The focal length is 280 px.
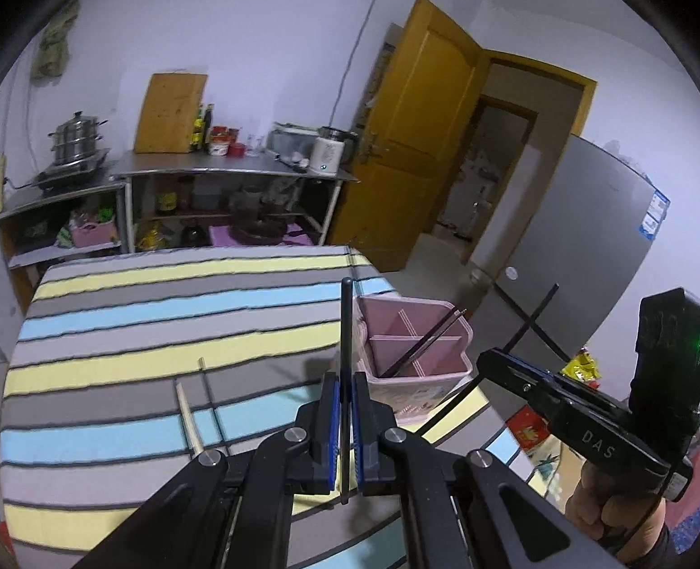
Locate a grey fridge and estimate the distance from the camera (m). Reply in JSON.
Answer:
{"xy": [580, 245], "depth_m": 0.760}

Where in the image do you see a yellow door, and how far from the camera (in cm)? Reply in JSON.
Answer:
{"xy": [422, 142], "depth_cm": 155.3}

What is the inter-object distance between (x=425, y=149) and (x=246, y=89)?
114.8 cm

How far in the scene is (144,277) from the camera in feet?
1.314

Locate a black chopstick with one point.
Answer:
(346, 326)

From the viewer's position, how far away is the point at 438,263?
9.064 feet

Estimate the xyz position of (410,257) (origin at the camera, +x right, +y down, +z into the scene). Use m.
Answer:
(0.585, -0.262, 2.623)

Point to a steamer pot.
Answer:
(78, 139)

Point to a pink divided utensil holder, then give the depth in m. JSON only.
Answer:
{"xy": [410, 392], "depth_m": 0.283}

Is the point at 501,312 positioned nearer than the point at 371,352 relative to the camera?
No

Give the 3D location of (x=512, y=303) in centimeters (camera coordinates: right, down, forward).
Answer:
(68.7, 6.8, 102.8)

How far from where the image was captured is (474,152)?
3.169 metres

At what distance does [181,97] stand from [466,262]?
121.55 inches

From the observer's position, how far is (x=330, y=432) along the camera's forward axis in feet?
0.252

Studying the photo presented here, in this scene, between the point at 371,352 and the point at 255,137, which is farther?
the point at 255,137

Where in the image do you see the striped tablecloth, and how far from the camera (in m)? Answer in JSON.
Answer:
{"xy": [147, 308], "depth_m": 0.350}

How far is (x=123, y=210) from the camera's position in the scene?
811 mm

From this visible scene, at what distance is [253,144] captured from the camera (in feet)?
4.332

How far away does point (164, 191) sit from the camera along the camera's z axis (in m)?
1.131

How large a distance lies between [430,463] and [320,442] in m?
0.032

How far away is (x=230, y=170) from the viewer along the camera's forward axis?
999 mm

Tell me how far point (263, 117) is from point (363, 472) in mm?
1667

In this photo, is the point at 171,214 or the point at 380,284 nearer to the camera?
the point at 380,284
